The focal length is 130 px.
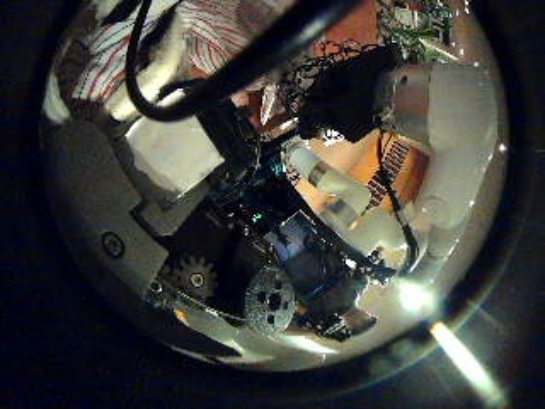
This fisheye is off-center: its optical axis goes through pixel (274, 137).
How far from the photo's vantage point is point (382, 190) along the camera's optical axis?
342.1 cm

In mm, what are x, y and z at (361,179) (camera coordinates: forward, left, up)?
(3928, -3126, -1497)

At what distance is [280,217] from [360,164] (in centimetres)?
505.2

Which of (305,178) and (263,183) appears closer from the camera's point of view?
(305,178)

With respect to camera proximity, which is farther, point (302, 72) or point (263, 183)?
point (263, 183)

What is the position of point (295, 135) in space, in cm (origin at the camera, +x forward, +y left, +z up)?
(46.9, -7.7, 0.9)

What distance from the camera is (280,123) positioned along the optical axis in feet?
1.08

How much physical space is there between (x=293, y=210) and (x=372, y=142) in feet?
18.47

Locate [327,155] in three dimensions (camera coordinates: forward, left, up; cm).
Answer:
(252.0, -109.4, -36.9)

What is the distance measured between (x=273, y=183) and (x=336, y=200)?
27.9cm

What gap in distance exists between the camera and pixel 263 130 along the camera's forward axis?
0.31m

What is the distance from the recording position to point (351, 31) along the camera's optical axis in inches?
12.10

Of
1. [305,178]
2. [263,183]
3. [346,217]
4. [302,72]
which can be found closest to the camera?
[302,72]

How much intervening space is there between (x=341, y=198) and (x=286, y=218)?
0.662 ft

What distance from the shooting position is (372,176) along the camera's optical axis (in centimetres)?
382.5

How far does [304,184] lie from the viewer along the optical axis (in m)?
2.52

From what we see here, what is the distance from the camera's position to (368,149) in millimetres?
4462

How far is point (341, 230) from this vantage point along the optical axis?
25.8 cm

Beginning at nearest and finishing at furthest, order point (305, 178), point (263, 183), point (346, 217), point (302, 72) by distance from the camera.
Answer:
point (302, 72) → point (346, 217) → point (305, 178) → point (263, 183)

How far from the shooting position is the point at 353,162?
13.008 feet

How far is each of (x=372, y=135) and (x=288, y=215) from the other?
5.10m

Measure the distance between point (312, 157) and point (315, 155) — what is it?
0.02 m
